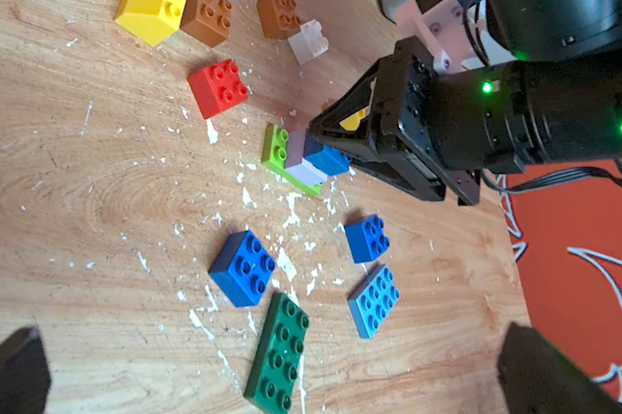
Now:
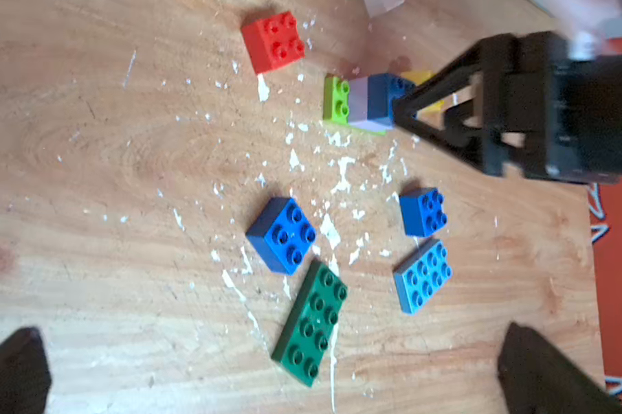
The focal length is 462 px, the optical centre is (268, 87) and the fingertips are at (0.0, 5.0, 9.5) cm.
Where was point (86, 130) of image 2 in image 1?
[49, 179]
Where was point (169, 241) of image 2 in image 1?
[135, 284]
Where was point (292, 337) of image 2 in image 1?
[263, 370]
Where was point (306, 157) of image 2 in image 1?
[257, 194]
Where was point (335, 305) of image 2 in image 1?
[300, 335]
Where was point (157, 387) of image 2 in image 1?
out of view
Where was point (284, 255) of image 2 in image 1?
[248, 286]
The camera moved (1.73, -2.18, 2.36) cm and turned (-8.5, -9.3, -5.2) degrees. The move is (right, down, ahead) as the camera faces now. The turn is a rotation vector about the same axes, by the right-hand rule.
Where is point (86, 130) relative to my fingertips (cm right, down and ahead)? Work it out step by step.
In image 1: (49, 179)
Lens distortion: small
With the camera's turn undone = (49, 179) rotated by (8.5, 9.3, 5.2) degrees = (134, 91)
Parallax in x = 134 - 86 = 48 px
Pixels from centre = 134 - 268 = -134 px
Depth = (focal length * move right - pixels from centre * move ahead) / parallax = (462 * 1.73 - (-134) * 2.36) / 48 = (799.26 - (-316.24)) / 48 = 1115.5 / 48 = 23.2 cm
Right of the camera = (x - centre x) * depth / focal length = (86 - 268) * 23.2 / 462 = -9.1 cm
Down from the camera = (y - centre y) * depth / focal length = (130 - 87) * 23.2 / 462 = 2.2 cm
Offset = (right, down, depth) - fingertips = (-9.1, 2.2, 23.2) - (0.0, 5.0, 9.5) = (-9.1, -2.8, 13.7) cm
Between the fingers? no
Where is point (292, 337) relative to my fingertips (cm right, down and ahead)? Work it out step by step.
In image 1: (263, 370)
Lens distortion: small
With the camera's turn undone = (263, 370) rotated by (8.5, 9.3, 5.2) degrees = (315, 286)
Parallax in y = 286 - 337 = -51 px
Pixels from centre = 286 - 87 = 199 px
Depth = (focal length * move down - pixels from centre * move ahead) / parallax = (462 * (-2.18) - 199 * 2.36) / (-51) = (-1007.16 - 469.64) / (-51) = -1476.8 / (-51) = 29.0 cm
Right of the camera ~ 1.5 cm
Down from the camera ~ 14.7 cm
Offset = (right, down, depth) - fingertips = (1.5, 14.7, 29.0) - (0.0, 5.0, 9.5) = (1.5, 9.7, 19.5) cm
Between the fingers? no
